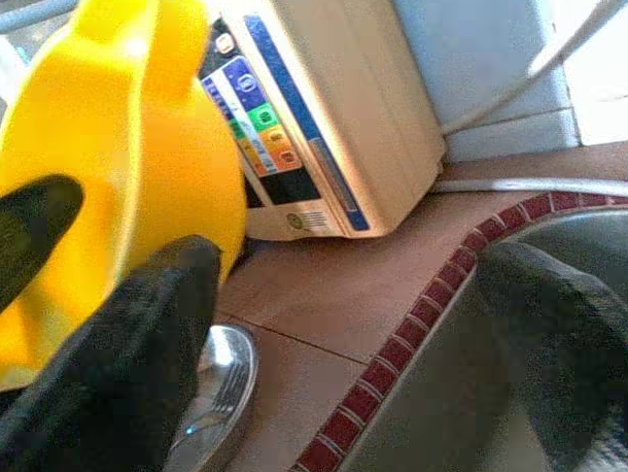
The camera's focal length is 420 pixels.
Input: I'm wondering how far pixel (458, 307) is from pixel (422, 310). Give it in mm. A rough figure will do. Number only.
Output: 30
Input: Tell me the distance from the viewpoint to pixel (545, 238). Give it in mm. A rough figure will do. Number only.
Output: 305
Input: Give me the difference in range between pixel (398, 2) and pixel (458, 307), the first being farther. Give it in mm. A rough figure will do. Number only.
Output: 86
Input: I want to know how far pixel (518, 193) is from pixel (535, 328). Give it in mm. A rough figure will do. Number only.
Output: 287
Input: What distance is pixel (422, 310) from the camera at (mm)? A rough figure will do. Number only.
Output: 280
Input: Estimate depth: pixel (535, 328). Give it in mm. A rough figure will do. Number only.
Output: 77
Input: Is pixel (89, 121) nearer to the camera than pixel (518, 193), or the other way round?
Output: pixel (89, 121)
Input: Any idea how far pixel (89, 121) is from pixel (545, 238) (mm)? A rough figure will do. Number only.
Output: 303
